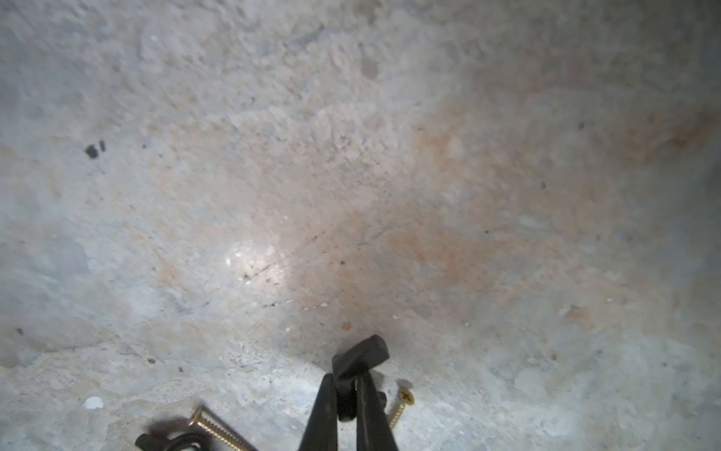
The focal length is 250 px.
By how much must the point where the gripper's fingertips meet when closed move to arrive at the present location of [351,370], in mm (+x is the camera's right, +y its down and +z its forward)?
(2, -5, 2)

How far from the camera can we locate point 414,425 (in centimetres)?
11.4

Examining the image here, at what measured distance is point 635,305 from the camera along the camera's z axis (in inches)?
3.75

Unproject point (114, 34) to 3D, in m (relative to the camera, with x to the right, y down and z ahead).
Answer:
(-0.066, -0.055, 0.071)

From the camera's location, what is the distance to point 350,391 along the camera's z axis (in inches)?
3.81

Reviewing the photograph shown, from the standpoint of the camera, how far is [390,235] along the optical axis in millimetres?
88

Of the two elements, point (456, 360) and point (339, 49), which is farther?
point (456, 360)

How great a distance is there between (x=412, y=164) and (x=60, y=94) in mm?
109

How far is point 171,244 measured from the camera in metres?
0.089

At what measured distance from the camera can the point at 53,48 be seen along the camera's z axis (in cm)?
7.2

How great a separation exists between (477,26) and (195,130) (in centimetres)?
8.7

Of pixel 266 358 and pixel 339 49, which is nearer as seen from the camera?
pixel 339 49

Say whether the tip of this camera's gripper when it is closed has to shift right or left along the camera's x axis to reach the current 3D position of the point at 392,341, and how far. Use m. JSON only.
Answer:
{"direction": "right", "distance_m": 0.019}

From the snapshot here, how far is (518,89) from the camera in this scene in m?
0.075

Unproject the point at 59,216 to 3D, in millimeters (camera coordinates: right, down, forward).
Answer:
(-99, -9, 87)

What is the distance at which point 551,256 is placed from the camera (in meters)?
0.090

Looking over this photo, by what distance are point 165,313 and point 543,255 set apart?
142mm

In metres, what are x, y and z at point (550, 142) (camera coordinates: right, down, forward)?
(0.063, -0.029, 0.079)

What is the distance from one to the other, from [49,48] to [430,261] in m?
0.130

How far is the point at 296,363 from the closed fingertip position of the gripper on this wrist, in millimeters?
23

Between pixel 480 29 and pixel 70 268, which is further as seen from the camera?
pixel 70 268

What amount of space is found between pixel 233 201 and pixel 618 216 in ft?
0.427

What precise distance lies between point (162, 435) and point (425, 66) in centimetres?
17.6

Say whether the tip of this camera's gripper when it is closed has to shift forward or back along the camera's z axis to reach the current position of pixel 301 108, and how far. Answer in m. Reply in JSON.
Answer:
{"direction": "back", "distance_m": 0.018}

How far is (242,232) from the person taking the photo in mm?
88
